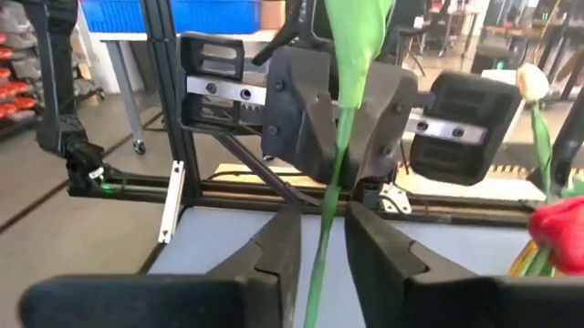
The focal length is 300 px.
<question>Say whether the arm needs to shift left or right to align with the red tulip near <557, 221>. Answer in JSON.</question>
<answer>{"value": "right"}</answer>
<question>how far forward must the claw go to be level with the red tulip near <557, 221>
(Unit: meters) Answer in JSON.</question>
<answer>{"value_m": 0.011}</answer>
